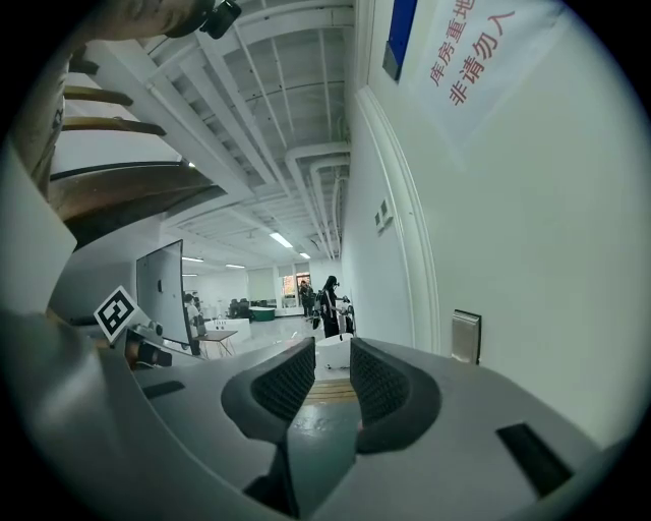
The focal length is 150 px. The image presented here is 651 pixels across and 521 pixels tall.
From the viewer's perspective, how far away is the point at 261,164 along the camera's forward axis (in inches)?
46.29

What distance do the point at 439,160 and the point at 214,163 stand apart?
64.45 inches

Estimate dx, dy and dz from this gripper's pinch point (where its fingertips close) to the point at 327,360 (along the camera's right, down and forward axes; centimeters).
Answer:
(-1.6, 168.8, 235.4)

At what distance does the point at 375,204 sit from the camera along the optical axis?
0.692 meters

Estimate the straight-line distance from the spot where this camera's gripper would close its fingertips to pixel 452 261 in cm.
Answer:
30.6

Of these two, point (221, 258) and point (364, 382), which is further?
point (221, 258)

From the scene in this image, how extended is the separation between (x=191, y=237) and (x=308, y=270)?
3.108 metres

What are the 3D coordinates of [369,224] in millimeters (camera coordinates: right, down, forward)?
(249, -230, 894)

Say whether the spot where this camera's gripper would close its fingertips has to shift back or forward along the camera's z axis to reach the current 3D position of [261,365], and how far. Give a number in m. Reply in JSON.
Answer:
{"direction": "back", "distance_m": 0.041}

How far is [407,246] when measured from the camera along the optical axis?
1.350ft

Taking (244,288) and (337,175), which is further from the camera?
(244,288)

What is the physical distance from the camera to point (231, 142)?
1.105m

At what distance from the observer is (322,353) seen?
247.5 centimetres

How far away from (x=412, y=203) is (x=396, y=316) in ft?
1.536

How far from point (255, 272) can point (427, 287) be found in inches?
182.20

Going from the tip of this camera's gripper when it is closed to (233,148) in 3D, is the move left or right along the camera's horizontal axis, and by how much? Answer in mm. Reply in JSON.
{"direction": "left", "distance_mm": 932}

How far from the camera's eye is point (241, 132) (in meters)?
0.819

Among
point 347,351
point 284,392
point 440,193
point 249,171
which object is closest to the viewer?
point 284,392

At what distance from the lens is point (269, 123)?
1.005m

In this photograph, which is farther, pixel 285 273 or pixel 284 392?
pixel 285 273

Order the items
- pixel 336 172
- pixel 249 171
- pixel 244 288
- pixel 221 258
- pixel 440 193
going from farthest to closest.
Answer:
pixel 244 288 > pixel 221 258 > pixel 249 171 > pixel 336 172 > pixel 440 193

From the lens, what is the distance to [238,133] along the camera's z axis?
818 mm

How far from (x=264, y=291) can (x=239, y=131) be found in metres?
4.092

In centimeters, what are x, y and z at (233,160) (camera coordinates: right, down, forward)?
(-98.2, -106.0, 127.1)

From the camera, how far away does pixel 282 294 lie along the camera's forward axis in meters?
4.351

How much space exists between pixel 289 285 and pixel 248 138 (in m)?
3.857

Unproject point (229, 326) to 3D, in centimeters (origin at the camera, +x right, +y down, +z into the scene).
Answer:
(-286.0, 183.9, 382.1)
